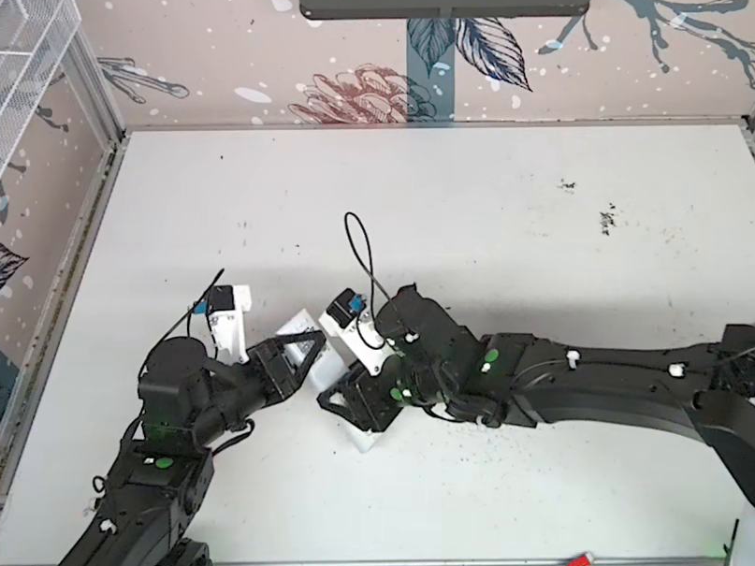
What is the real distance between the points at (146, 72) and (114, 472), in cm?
77.3
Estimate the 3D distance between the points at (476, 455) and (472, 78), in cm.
64.3
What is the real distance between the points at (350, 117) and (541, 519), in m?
0.755
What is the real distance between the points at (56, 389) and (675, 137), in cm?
109.0
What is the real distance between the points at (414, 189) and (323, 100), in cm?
25.6
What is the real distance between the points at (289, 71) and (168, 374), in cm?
69.0
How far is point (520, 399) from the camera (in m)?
0.608
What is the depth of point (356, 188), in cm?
117.0
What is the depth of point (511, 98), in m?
1.256
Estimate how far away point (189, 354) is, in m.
0.670
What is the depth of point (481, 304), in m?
1.018
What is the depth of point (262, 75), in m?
1.205
